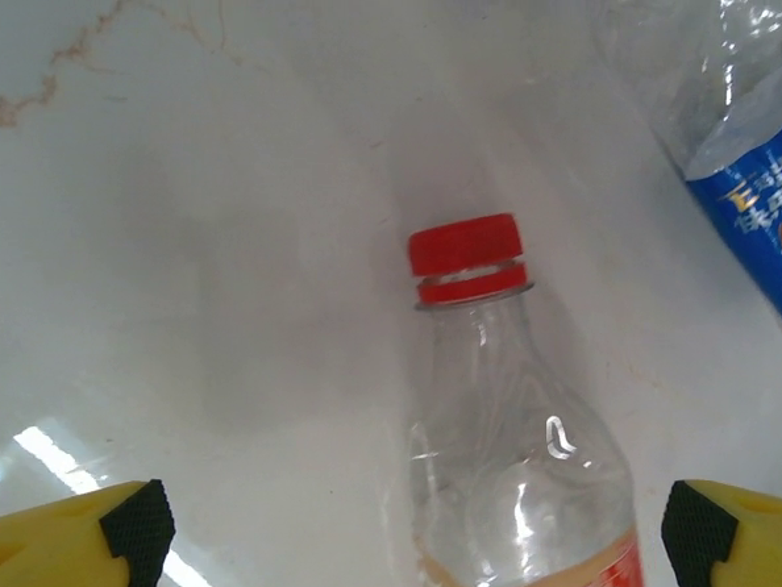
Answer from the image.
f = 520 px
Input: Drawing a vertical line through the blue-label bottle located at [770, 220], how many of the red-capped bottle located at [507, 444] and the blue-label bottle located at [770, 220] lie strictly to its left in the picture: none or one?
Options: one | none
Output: one
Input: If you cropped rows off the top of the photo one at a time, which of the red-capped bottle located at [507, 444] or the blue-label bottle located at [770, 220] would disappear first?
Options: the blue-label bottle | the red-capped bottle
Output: the blue-label bottle
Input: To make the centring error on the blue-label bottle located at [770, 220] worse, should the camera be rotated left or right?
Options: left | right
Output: left
